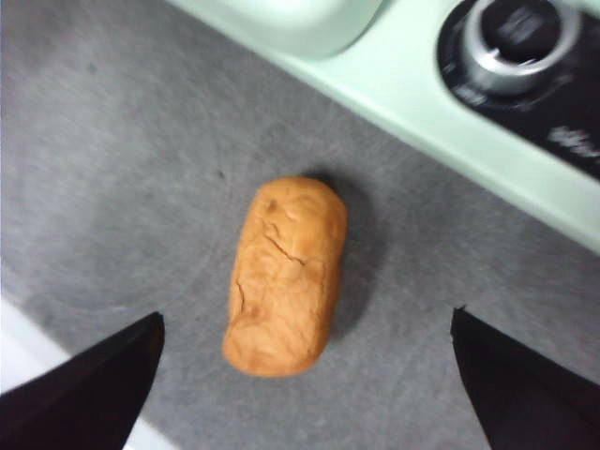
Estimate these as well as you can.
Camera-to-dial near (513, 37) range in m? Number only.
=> 0.137
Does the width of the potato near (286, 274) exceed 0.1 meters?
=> Nope
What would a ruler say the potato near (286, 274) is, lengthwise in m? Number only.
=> 0.089
